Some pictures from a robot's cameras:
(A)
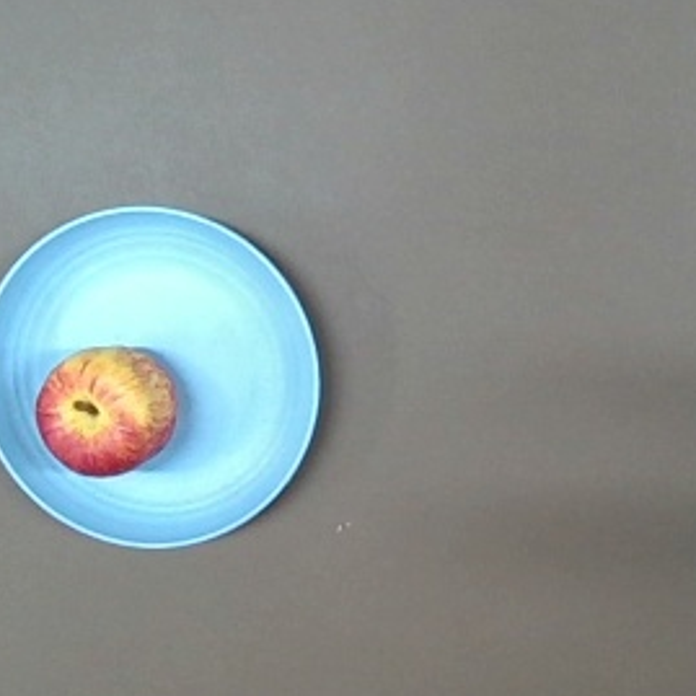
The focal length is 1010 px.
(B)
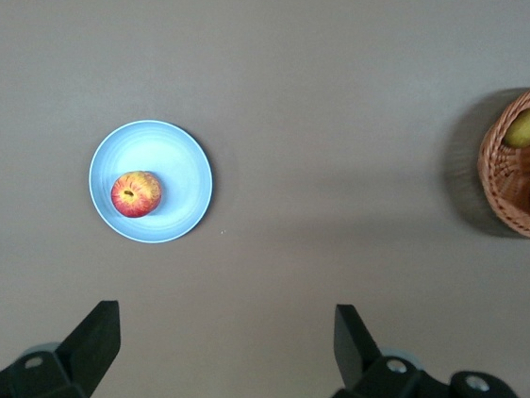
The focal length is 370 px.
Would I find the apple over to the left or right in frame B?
left

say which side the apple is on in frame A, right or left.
left

